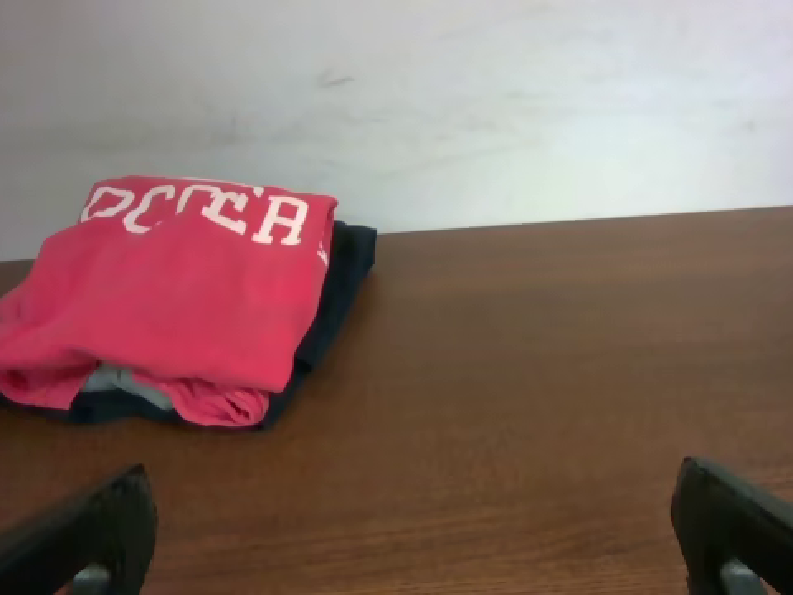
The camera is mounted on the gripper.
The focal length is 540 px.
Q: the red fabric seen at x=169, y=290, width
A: about 20.0 cm
